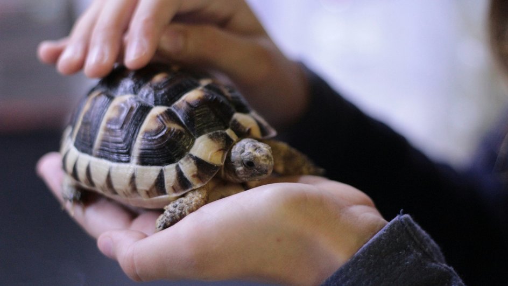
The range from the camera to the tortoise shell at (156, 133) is 295 millimetres.
